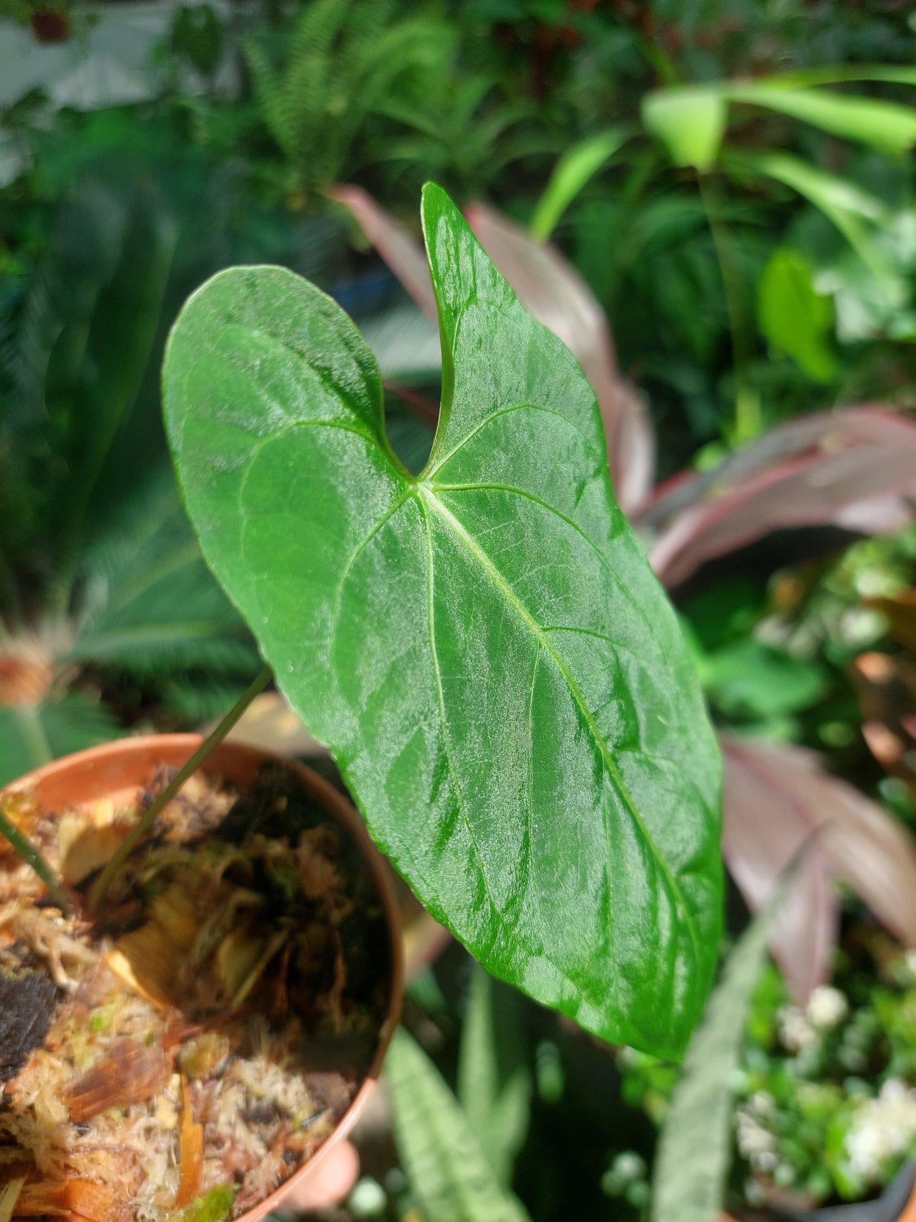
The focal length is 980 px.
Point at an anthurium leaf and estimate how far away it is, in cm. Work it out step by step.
Location: (464, 632)
Edge pixels: (275, 271), (684, 1041)
Apparent size = √((684 - 275)² + (1041 - 271)²) = 872 px
True size ≈ 17.4 cm
Depth = focal length · true size / apparent size = 980 · 17.4 / 872 = 19.6 cm
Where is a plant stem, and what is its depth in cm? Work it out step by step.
Location: (733, 316)
Edge pixels: (709, 176), (750, 437)
Apparent size = √((750 - 709)² + (437 - 176)²) = 264 px
True size ≈ 17.3 cm
Depth = focal length · true size / apparent size = 980 · 17.3 / 264 = 64.2 cm
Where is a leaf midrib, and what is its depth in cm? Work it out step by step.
Location: (572, 686)
Edge pixels: (418, 481), (700, 961)
Apparent size = √((700 - 418)² + (961 - 481)²) = 557 px
True size ≈ 11.6 cm
Depth = focal length · true size / apparent size = 980 · 11.6 / 557 = 20.4 cm
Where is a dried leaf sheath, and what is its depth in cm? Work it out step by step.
Location: (189, 1151)
Edge pixels: (184, 1078), (189, 1204)
Apparent size = √((189 - 184)² + (1204 - 1078)²) = 126 px
True size ≈ 2.8 cm
Depth = focal length · true size / apparent size = 980 · 2.8 / 126 = 21.8 cm
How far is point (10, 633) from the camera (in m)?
0.425
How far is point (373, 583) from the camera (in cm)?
18.5
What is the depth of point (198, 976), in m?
0.243
